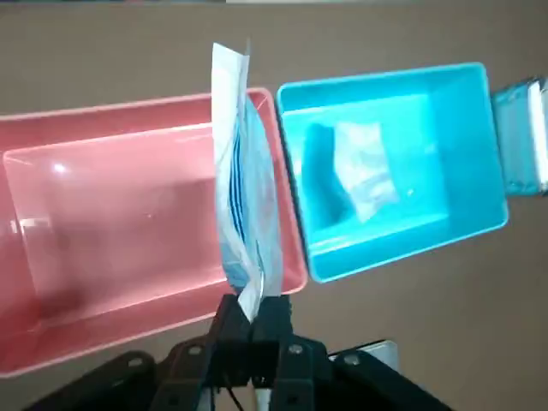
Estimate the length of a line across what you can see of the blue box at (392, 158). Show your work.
Real size ≈ 24.1 cm
Endpoints: (378, 73), (410, 255)
Size in the image = sqrt((410 - 378)^2 + (255 - 73)^2) = 185 px
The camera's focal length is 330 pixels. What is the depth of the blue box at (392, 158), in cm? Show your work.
Distance from the camera = focal length * real size / size in the image = 330 * 24.1 / 185 = 43.0 cm
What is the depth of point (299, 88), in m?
0.399
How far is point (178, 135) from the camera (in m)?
0.441
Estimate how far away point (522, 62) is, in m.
0.624
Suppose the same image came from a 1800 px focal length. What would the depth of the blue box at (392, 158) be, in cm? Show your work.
Distance from the camera = focal length * real size / size in the image = 1800 * 24.1 / 185 = 234.5 cm
